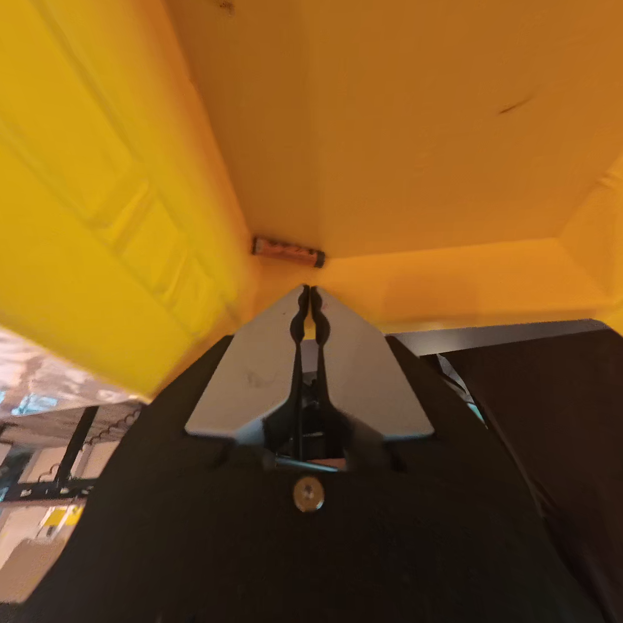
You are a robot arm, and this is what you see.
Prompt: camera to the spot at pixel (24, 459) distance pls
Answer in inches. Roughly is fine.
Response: 162 in.

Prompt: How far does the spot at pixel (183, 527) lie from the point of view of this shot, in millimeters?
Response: 45 mm.

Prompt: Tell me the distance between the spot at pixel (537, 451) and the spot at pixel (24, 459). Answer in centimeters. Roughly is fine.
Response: 647 cm.

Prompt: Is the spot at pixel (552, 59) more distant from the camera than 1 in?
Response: Yes.

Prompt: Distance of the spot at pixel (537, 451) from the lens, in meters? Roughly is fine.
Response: 0.36 m.

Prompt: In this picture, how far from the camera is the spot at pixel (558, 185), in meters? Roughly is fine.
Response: 0.13 m.

